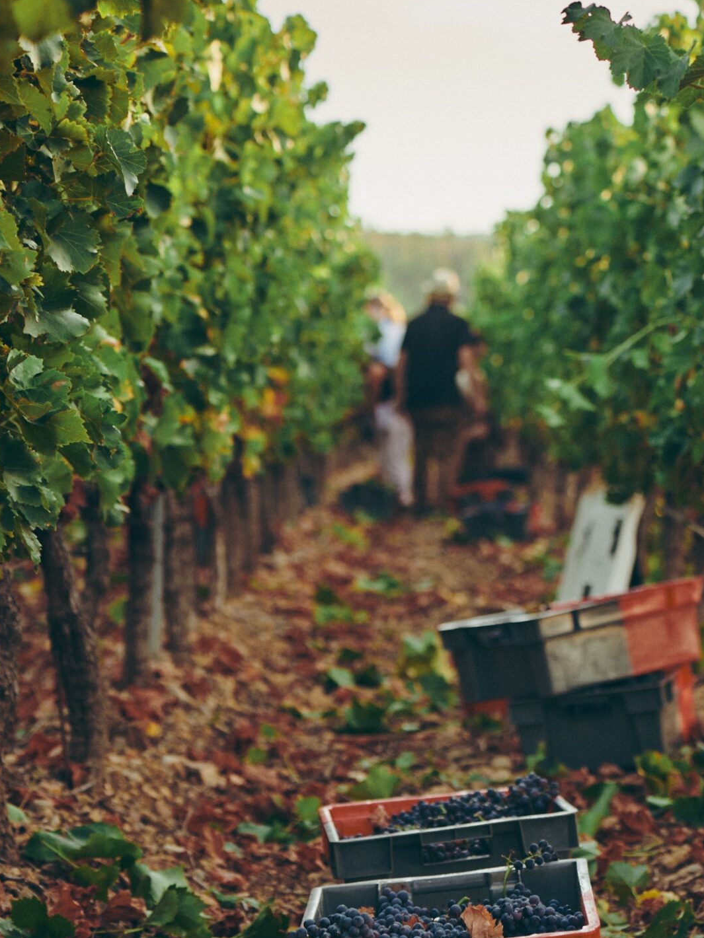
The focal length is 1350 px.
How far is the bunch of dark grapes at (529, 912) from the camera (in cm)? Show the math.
Opposite edges: (495, 918), (579, 909)
Physical span ≈ 19.1 cm
Span in pixels = sqrt((579 - 495)^2 + (918 - 909)^2) = 84 px
Distance from the camera = focal length * physical span / span in pixels = 1350 * 19.1 / 84 = 307.0 cm
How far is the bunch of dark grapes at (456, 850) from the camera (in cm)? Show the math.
Opposite edges: (422, 853), (490, 847)
Physical span ≈ 18.3 cm
Span in pixels = sqrt((490 - 422)^2 + (853 - 847)^2) = 68 px
Distance from the camera = focal length * physical span / span in pixels = 1350 * 18.3 / 68 = 363.3 cm
